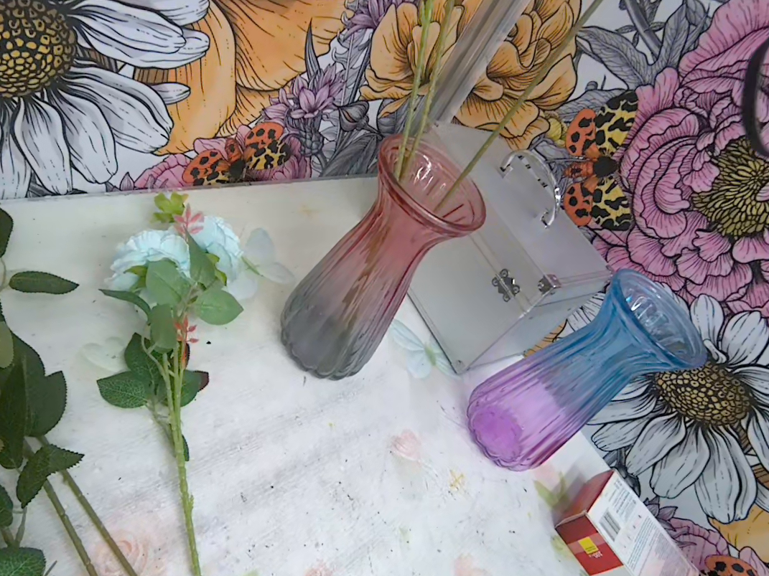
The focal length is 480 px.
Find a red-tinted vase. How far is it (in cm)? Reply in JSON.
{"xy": [348, 295], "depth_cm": 43.4}
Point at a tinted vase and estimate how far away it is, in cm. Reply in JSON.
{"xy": [535, 403], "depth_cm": 50.4}
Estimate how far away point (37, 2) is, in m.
0.36
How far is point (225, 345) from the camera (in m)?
0.47
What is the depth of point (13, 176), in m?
0.46
